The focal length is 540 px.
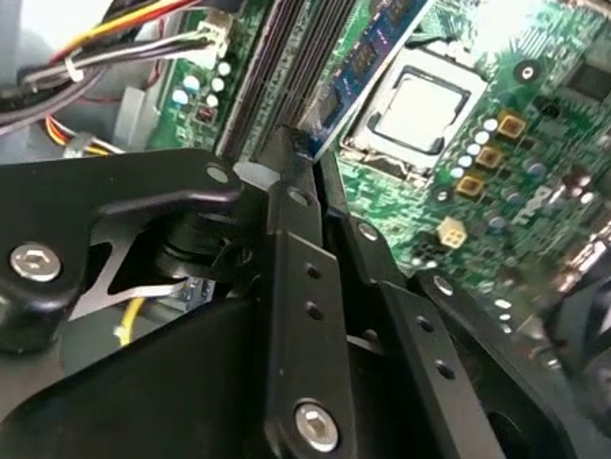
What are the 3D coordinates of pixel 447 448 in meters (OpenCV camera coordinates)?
(0.018, 0.028, 0.074)

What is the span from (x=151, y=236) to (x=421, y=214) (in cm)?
21.7

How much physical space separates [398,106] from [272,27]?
0.233 feet

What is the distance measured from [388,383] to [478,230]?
0.234 metres

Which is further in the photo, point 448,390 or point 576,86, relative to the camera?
point 576,86

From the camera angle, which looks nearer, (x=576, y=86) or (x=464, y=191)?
(x=576, y=86)

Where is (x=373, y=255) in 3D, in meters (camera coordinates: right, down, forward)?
(0.015, 0.006, 0.121)

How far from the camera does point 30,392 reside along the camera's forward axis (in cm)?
6.8

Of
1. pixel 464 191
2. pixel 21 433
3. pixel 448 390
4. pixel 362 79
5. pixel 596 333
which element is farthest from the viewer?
pixel 464 191

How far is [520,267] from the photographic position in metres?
0.324

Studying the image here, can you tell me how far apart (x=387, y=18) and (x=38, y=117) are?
0.146m

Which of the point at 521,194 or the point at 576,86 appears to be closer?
the point at 576,86

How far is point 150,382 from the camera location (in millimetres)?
68

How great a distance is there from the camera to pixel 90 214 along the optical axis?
0.084 m

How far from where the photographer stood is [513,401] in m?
0.105

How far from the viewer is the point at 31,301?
67 millimetres

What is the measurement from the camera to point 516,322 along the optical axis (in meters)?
0.325

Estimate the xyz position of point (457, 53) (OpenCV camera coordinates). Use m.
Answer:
(0.070, -0.081, 0.249)

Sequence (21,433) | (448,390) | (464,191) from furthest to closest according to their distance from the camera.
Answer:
1. (464,191)
2. (448,390)
3. (21,433)

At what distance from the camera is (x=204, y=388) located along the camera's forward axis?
2.84 inches

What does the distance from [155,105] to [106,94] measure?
0.029 metres

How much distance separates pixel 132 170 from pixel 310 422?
5.8 centimetres

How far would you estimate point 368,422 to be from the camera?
0.265 ft
